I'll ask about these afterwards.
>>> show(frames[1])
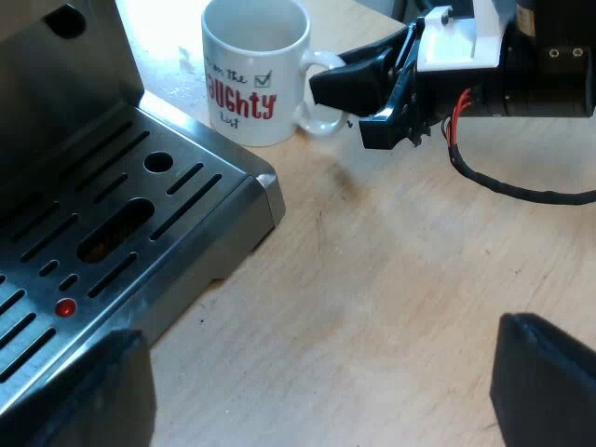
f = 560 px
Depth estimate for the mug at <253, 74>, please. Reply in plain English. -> 0.403 m from the camera.
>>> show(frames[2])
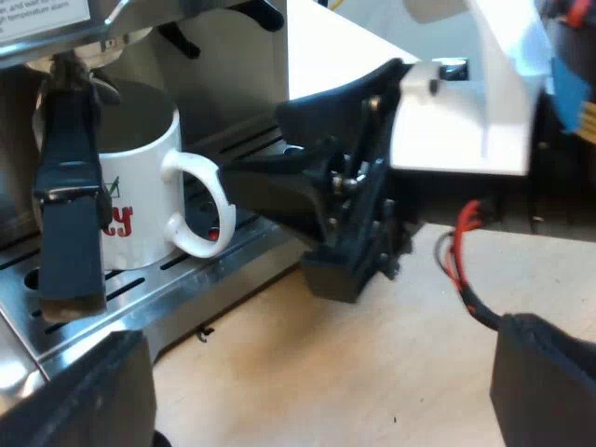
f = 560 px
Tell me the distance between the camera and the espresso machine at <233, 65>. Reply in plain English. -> It's about 0.448 m away.
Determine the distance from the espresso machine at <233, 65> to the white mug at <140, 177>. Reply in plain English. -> About 0.167 m apart.
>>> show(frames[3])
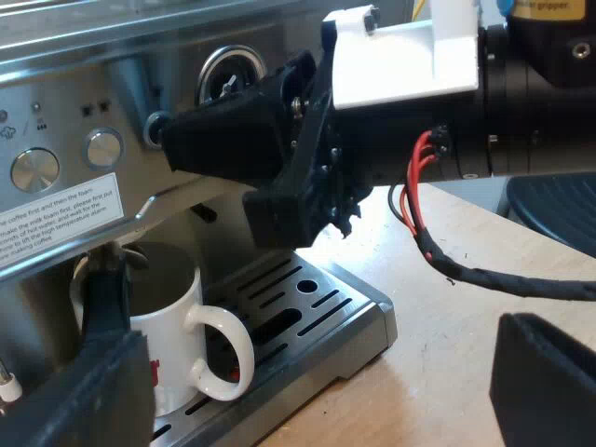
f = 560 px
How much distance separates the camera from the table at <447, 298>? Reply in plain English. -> Around 0.590 m.
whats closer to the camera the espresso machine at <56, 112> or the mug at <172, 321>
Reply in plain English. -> The espresso machine, it seems.
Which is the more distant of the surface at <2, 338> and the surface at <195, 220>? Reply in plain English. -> The surface at <195, 220> is further.
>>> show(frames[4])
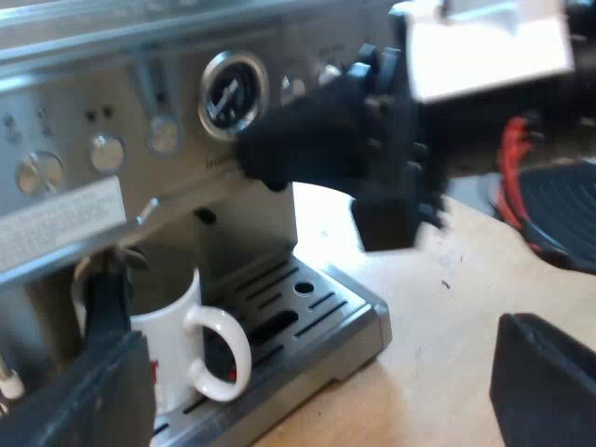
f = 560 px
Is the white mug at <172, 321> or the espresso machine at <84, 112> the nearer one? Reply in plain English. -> The espresso machine is the nearer one.
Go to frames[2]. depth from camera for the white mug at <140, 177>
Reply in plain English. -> It's 0.320 m away.
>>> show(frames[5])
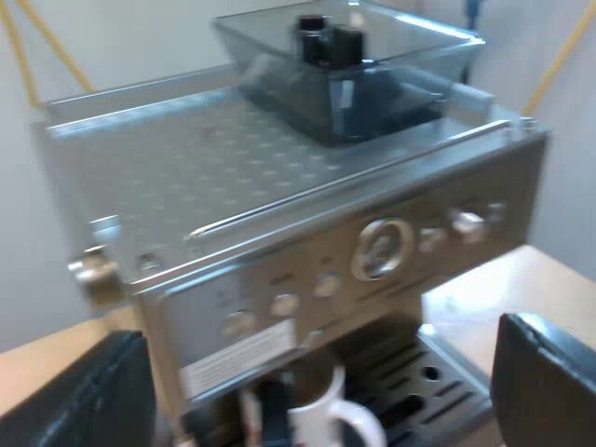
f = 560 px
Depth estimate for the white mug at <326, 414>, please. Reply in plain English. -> Estimated at 0.427 m.
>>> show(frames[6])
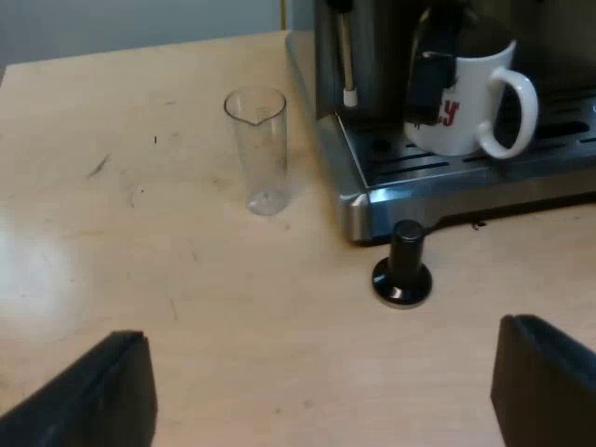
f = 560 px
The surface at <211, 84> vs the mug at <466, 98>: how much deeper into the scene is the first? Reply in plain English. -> 0.235 m more distance.
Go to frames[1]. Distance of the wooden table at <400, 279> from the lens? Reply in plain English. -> Its depth is about 0.407 m.
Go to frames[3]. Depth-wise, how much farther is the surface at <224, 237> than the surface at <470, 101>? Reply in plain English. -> Close to 0.295 m.
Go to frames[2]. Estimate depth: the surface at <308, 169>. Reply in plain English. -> Around 0.244 m.
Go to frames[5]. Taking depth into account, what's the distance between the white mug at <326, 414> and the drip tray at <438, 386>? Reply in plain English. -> Approximately 0.161 m.
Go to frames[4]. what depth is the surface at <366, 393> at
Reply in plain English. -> Somewhere near 0.495 m.
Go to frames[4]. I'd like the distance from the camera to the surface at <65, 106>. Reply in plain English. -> Roughly 0.230 m from the viewpoint.
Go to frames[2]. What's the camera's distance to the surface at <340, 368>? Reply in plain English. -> 0.402 m.
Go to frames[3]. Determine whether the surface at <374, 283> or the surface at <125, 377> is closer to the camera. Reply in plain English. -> the surface at <125, 377>
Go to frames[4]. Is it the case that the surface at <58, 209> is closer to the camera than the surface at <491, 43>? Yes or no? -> no
